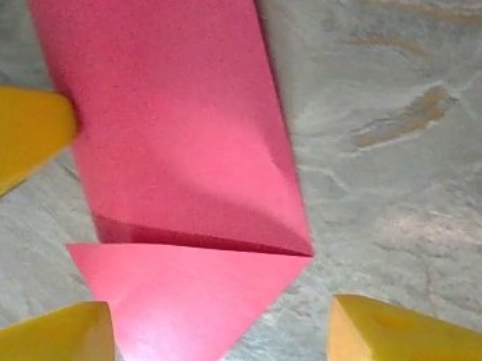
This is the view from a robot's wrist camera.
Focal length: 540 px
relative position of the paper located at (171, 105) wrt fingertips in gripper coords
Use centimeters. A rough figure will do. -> 1 cm to the left / 1 cm up / 7 cm forward
